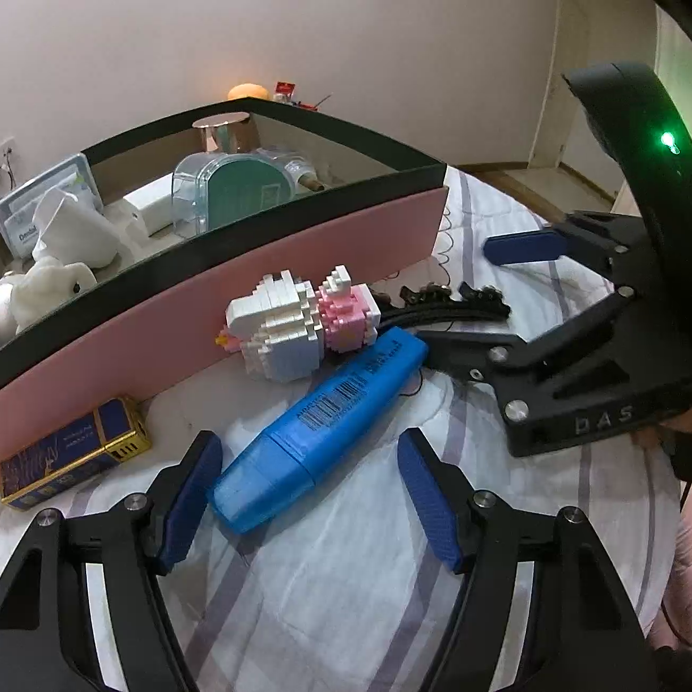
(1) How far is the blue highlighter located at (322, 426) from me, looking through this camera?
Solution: 10.8 cm
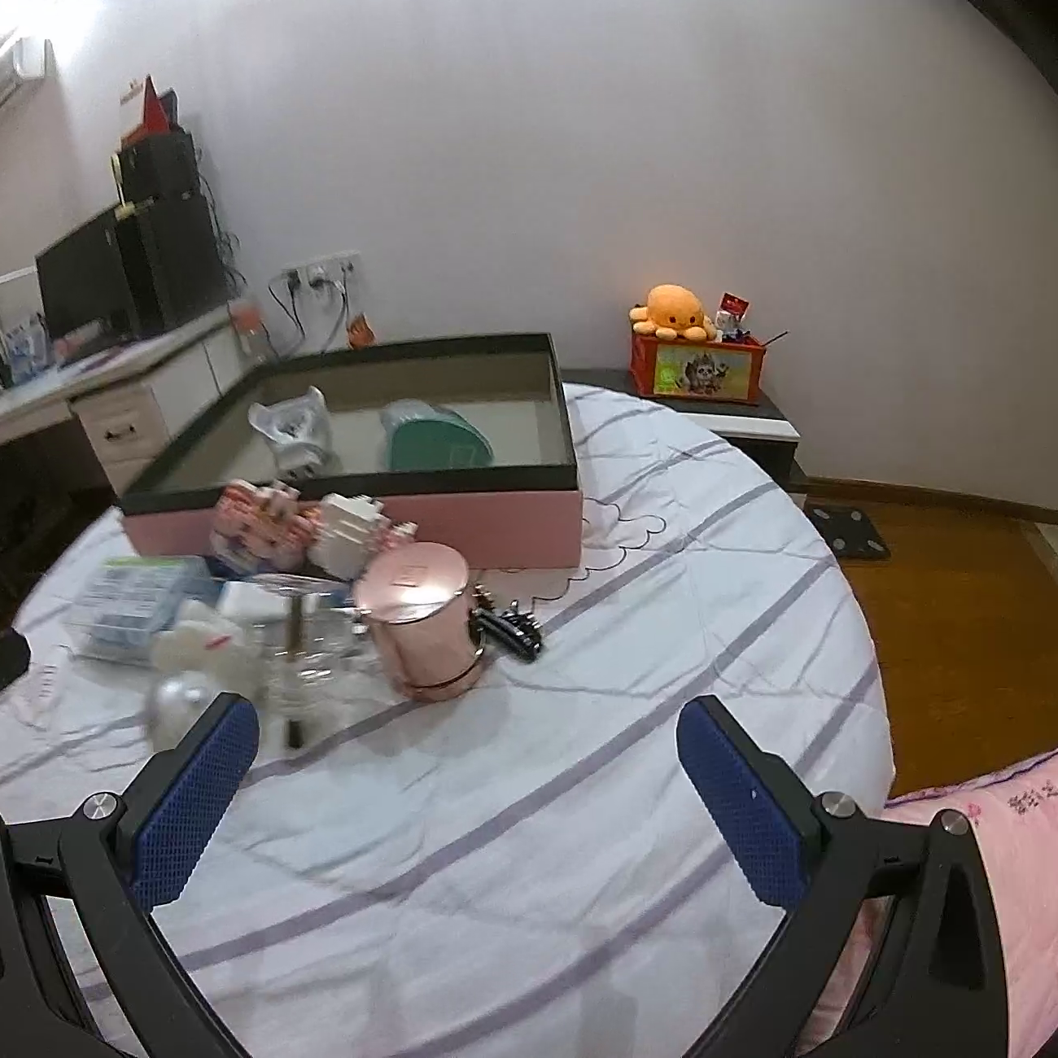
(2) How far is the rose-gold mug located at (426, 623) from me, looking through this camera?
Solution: 18.0 cm
